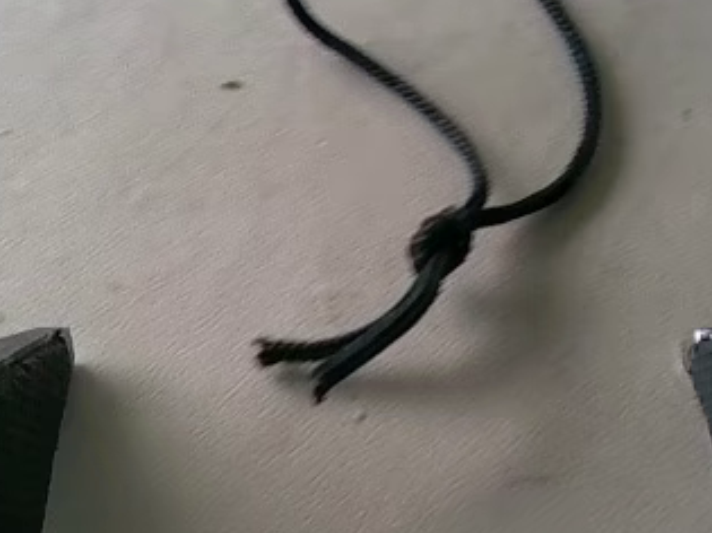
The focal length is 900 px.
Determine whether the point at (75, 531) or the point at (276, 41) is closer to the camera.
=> point at (75, 531)
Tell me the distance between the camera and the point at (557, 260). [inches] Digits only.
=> 4.5
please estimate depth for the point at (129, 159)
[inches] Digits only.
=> 4.6
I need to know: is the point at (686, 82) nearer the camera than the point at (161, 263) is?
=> no
